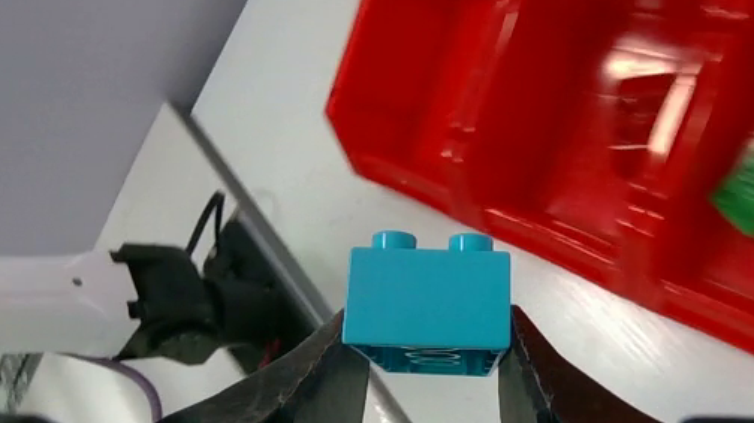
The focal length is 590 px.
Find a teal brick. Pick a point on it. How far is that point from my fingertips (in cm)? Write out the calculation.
Where the fingertips would meet: at (433, 316), depth ≈ 14.9 cm
Teal brick: at (425, 299), depth ≈ 11.3 cm
Ahead = object depth - fingertip depth = 11.3 - 14.9 = -3.6 cm
Right of the fingertips ≈ 0.0 cm
Down from the fingertips ≈ -0.8 cm
Total distance = √(ahead² + right² + down²) = √((-3.6)² + 0.0² + (-0.8)²) = 3.7 cm
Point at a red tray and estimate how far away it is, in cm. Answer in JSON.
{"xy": [413, 112], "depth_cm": 46.4}
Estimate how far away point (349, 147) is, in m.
0.435
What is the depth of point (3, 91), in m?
0.573
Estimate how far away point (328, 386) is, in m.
0.102
